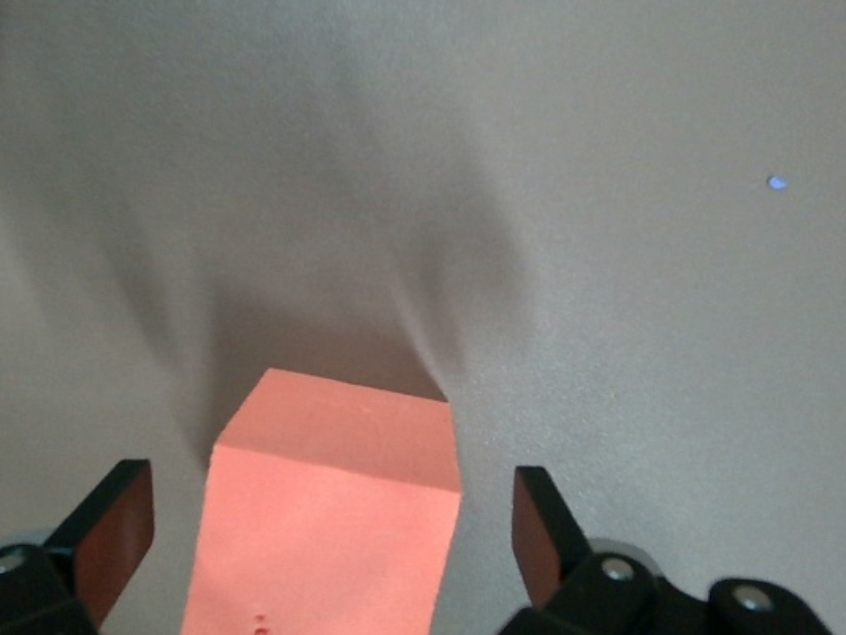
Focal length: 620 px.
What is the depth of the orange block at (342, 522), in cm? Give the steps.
Actual span ≈ 6.1 cm
Edge pixels: (205, 499), (450, 541)
Span in the image = √((450 − 205)² + (541 − 499)²) = 249 px
Distance from the camera = focal length × actual span ÷ span in the image = 620 × 6.1 ÷ 249 = 15.2 cm
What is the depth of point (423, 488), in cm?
14.7
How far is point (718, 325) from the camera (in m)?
0.196
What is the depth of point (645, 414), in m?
0.202
